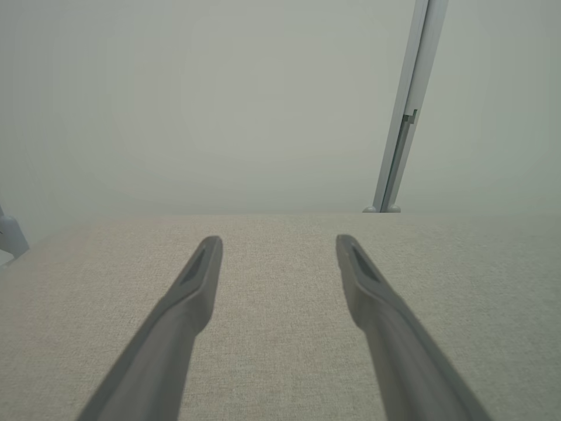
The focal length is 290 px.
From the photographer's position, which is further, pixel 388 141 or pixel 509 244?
pixel 388 141

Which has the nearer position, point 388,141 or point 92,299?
point 92,299

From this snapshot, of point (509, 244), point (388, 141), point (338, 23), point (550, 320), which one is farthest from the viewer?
point (388, 141)

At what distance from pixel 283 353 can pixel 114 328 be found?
160mm

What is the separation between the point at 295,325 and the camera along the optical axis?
0.879 feet

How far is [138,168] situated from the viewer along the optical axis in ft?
2.305

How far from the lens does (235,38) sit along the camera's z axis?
0.609 meters

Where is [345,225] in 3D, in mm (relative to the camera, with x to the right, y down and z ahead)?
(103, 23, 447)

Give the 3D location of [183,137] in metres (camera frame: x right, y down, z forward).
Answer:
(-0.227, -0.173, 0.683)

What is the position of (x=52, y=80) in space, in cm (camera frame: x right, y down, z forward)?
(-47.9, -27.4, 59.8)

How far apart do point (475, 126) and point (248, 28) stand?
0.624m

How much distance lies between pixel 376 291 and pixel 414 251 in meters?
0.343

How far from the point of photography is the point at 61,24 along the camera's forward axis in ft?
1.833

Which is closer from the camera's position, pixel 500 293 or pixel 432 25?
pixel 500 293

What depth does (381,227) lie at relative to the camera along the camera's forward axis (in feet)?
1.452

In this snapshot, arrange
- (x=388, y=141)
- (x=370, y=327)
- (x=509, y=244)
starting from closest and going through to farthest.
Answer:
1. (x=370, y=327)
2. (x=509, y=244)
3. (x=388, y=141)

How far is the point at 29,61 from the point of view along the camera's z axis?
57.7cm

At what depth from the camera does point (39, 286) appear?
0.320 meters

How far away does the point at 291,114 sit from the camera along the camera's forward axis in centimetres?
68.9

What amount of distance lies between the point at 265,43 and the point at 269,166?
27.2 centimetres

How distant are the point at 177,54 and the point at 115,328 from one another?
563 millimetres

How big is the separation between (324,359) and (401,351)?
198 mm

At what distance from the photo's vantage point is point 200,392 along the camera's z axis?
0.697 feet
